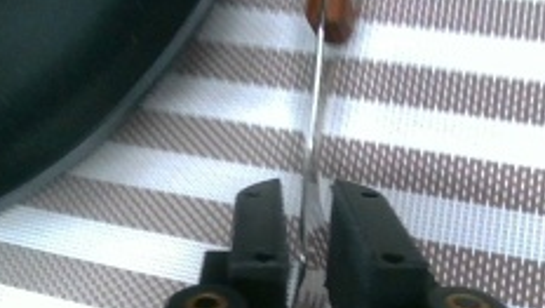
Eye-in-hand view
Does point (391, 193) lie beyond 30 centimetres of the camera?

Nope.

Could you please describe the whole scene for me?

A slim metal utensil with a reddish-brown handle lies on a surface covered in white and greyish-brown stripes. Part of a dark, rounded object is visible on the left, and two black gripper fingers reach in from the bottom.

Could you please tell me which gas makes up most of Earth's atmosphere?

Nitrogen

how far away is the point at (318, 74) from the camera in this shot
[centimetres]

13.4

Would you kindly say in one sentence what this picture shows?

It shows a robot gripper's black fingers near a thin metal utensil on a striped surface, with part of a dark, curved object at the left.

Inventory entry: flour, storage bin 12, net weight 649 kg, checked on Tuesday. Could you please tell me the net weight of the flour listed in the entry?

649 kg

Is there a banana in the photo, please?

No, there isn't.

